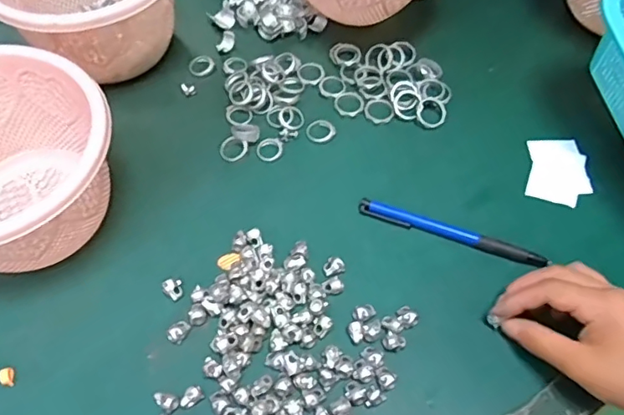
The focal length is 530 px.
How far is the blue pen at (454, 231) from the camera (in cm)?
38.4
